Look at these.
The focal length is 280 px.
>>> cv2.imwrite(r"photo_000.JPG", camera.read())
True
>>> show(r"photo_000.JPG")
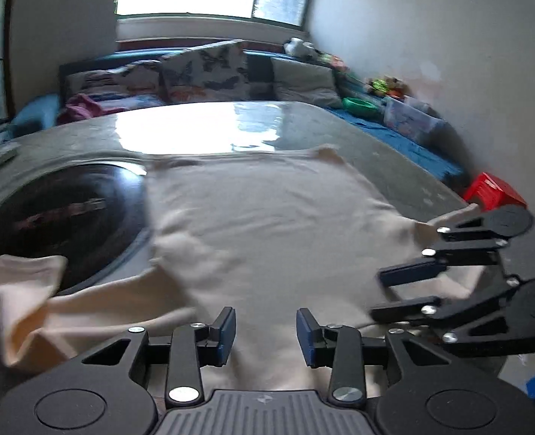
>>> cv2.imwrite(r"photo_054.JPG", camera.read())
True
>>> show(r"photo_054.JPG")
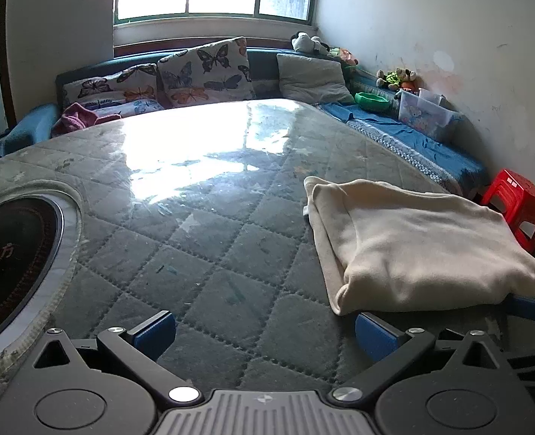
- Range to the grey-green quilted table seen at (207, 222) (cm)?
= 25.5
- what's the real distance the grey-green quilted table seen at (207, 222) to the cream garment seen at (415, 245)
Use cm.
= 19.1
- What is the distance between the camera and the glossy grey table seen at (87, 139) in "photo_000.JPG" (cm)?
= 38.7
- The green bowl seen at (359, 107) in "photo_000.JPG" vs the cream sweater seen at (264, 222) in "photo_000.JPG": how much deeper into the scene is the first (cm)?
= 173.7
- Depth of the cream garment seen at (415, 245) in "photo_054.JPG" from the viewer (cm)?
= 22.4
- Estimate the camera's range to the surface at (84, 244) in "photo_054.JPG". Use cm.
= 21.5
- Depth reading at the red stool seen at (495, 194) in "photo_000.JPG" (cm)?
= 111.0
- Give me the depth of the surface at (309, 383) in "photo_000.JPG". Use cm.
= 13.7
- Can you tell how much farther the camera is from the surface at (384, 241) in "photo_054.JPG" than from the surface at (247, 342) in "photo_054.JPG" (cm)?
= 5.4
